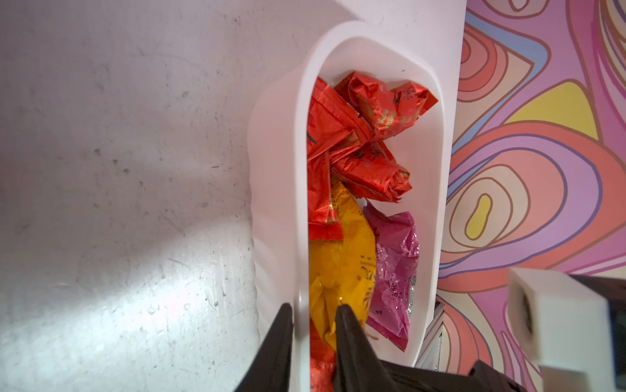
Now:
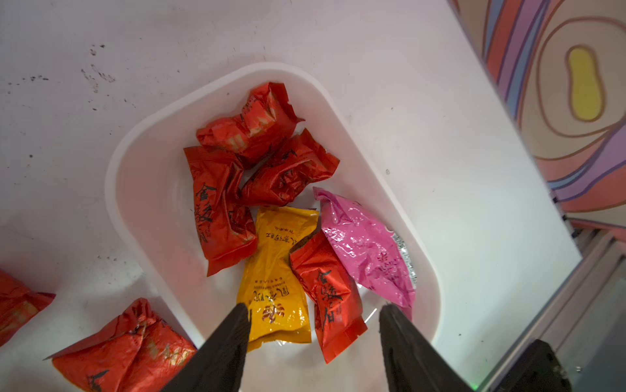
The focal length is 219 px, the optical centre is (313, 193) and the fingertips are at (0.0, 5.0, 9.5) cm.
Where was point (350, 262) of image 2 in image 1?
[378, 281]
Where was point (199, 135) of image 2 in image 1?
[358, 79]
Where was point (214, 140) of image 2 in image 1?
[369, 99]
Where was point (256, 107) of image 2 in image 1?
[413, 100]
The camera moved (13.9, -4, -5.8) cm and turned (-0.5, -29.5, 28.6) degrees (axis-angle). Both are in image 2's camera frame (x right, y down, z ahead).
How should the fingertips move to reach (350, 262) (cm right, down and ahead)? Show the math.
Same point in image 1: (378, 281)
Lens distortion: small
With the camera's turn undone = (378, 281) rotated by (0.5, 29.5, -28.6) degrees = (593, 221)
Disparity in x = 593 − 350 = 243 px
Pixels from centre = 593 − 313 = 280 px
Depth = (focal length × move right − pixels from centre × move ahead) ÷ disparity = (219 × 13.9 − 280 × (-5.8)) ÷ 243 = (3044.1 − (-1624)) ÷ 243 = 4668.1 ÷ 243 = 19.2 cm
Right of the camera ≈ 3.2 cm
Down from the camera ≈ 5.7 cm
From the fingertips = (right, down, depth) − fingertips = (3.2, 5.7, 19.2) − (0.0, 5.0, 9.5) = (3.2, 0.7, 9.7) cm
If I closed now, would that point be between the fingertips? no
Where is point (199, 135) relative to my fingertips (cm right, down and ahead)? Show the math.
Same point in image 1: (358, 79)
Lens distortion: small
With the camera's turn undone = (358, 79) rotated by (0.5, 29.5, -28.6) degrees = (414, 14)
Disparity in x = 414 − 199 = 215 px
Pixels from centre = 414 − 313 = 101 px
Depth = (focal length × move right − pixels from centre × move ahead) ÷ disparity = (219 × 13.9 − 101 × (-5.8)) ÷ 215 = (3044.1 − (-585.8)) ÷ 215 = 3629.9 ÷ 215 = 16.9 cm
Right of the camera ≈ -8.8 cm
Down from the camera ≈ -4.2 cm
From the fingertips = (right, down, depth) − fingertips = (-8.8, -4.2, 16.9) − (0.0, 5.0, 9.5) = (-8.8, -9.2, 7.4) cm
If I closed now, would that point be between the fingertips? no
